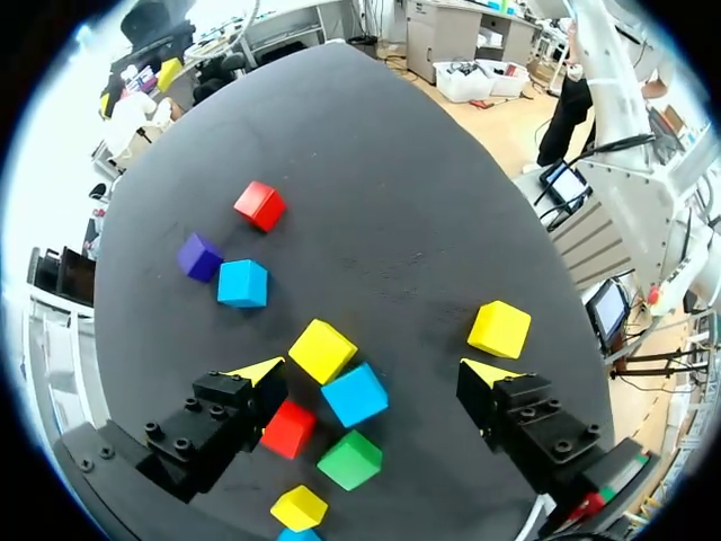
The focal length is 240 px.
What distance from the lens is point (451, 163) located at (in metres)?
0.20

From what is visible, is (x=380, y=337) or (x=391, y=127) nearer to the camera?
(x=380, y=337)

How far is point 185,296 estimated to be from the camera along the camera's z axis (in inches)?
7.61

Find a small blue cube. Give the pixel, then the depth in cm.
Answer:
[355,395], 13.1 cm

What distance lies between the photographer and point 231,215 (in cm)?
21.2

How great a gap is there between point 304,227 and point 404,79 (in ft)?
0.90

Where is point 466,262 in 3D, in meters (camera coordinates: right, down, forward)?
(0.076, -0.011, 0.178)

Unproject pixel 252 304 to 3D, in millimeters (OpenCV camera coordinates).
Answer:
(-95, 23, 174)

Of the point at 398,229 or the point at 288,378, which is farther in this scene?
the point at 398,229

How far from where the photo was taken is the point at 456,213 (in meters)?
0.19

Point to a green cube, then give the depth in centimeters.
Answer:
(350,460), 11.9 centimeters

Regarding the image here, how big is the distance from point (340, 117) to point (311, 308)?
0.22 meters

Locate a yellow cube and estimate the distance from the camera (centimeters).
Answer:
(323, 351), 14.0 centimeters

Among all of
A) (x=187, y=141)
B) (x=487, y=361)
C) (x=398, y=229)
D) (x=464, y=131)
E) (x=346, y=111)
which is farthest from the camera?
(x=187, y=141)

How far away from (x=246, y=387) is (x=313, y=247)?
0.461ft

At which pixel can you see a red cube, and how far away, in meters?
(290, 428), 0.128 meters

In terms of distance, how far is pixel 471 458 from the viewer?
0.13m

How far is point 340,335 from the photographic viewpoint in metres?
0.17

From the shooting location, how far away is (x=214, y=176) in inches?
9.26

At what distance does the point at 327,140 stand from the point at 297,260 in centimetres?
14.2

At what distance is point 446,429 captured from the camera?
144 millimetres
